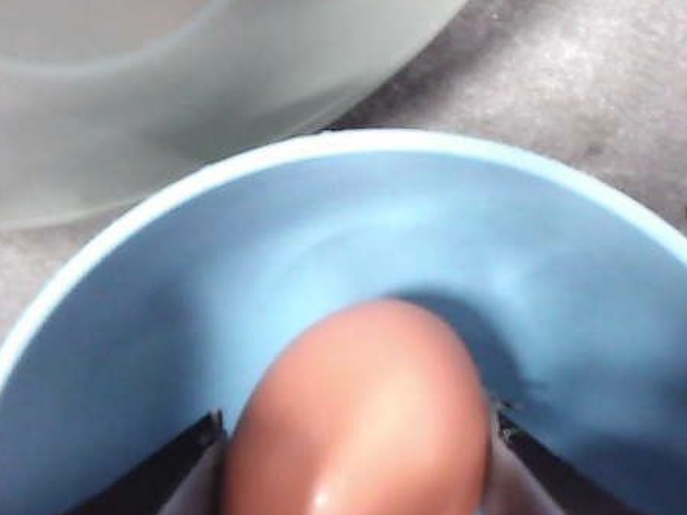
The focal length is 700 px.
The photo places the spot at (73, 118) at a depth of 0.090m.
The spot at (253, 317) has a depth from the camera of 0.130m.
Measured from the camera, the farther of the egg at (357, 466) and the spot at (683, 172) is the spot at (683, 172).
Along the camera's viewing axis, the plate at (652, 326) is 0.104m out.
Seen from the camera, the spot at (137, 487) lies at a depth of 0.096m.
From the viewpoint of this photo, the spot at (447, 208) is 0.111m away.
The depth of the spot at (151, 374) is 0.126m.
